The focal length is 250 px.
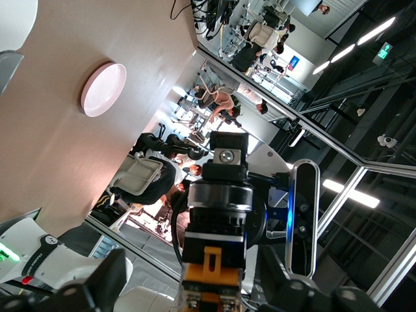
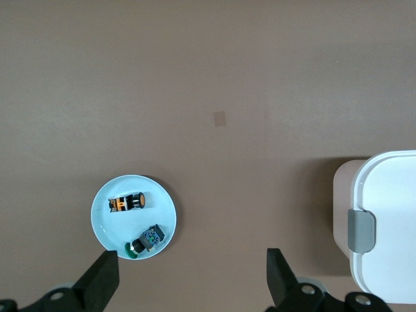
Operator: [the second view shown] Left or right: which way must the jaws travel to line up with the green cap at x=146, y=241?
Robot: left
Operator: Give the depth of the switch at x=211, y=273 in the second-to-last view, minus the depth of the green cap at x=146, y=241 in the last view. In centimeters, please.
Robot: -38.2
